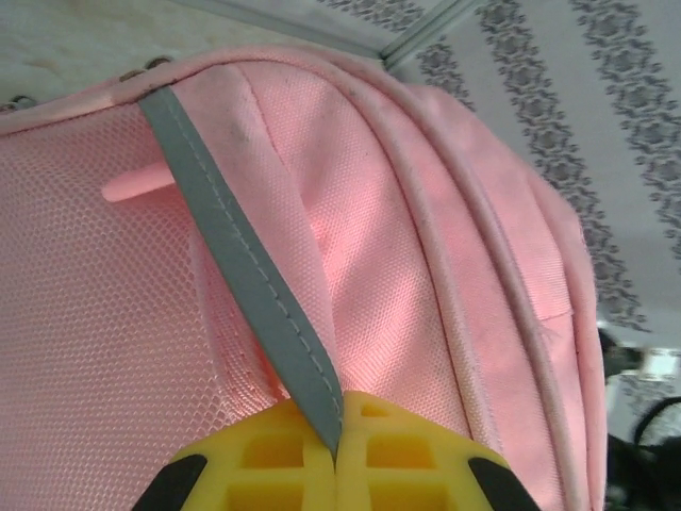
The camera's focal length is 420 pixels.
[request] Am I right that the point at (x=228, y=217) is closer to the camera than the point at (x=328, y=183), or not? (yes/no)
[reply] Yes.
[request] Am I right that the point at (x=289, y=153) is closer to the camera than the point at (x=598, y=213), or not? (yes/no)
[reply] Yes.
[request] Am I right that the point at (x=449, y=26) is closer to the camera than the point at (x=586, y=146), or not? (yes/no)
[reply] No.
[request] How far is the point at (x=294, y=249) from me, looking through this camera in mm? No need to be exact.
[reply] 93 mm.
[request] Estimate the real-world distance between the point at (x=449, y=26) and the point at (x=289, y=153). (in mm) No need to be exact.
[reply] 835 mm.
